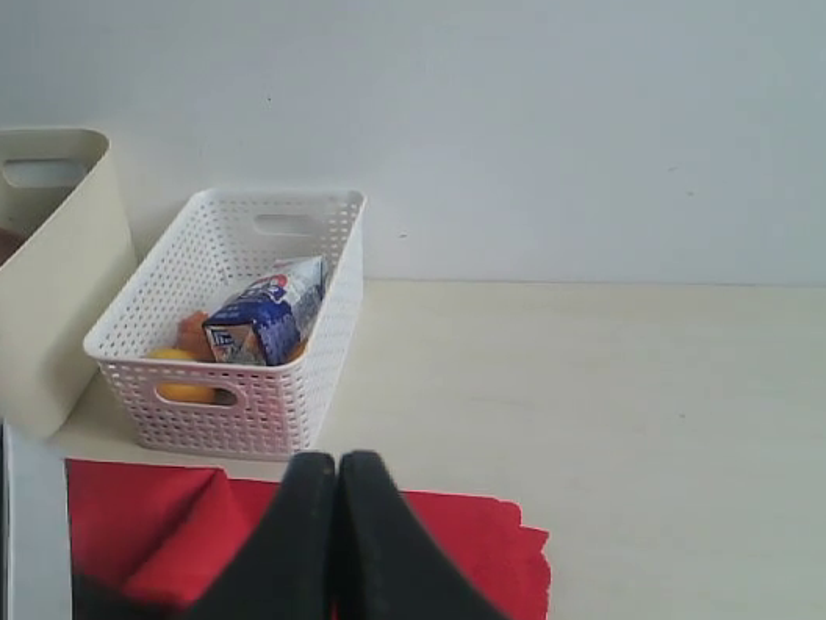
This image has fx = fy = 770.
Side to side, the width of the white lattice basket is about 18.3 cm.
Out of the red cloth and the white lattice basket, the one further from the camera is the white lattice basket.
